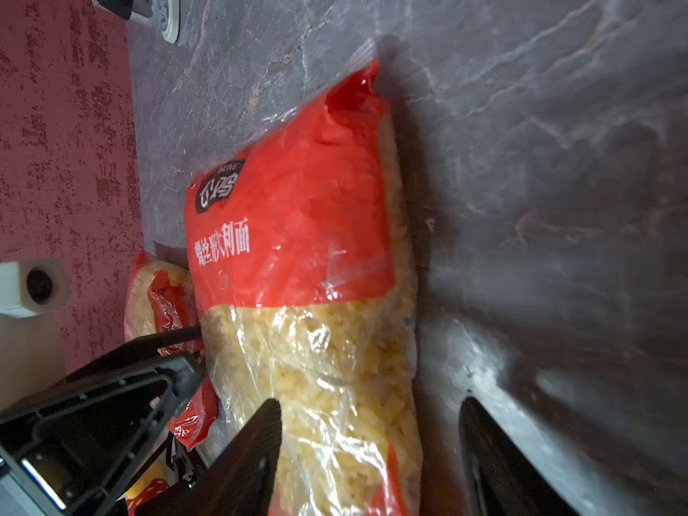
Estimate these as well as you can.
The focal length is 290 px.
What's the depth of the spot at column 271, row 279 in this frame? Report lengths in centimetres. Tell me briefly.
11.7 cm or so.
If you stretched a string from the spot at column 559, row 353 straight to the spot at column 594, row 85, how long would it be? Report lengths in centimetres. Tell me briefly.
Around 7.4 cm, point to point.
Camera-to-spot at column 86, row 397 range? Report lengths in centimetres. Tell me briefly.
Close to 15.4 cm.
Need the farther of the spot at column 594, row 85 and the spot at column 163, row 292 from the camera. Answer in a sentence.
The spot at column 163, row 292 is deeper.
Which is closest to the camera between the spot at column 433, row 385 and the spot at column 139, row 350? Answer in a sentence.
The spot at column 433, row 385 is closer to the camera.
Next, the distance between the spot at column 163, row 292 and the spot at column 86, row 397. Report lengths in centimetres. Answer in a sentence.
It's about 14.3 cm.
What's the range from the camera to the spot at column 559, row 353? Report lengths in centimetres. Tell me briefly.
Estimated at 8.7 cm.
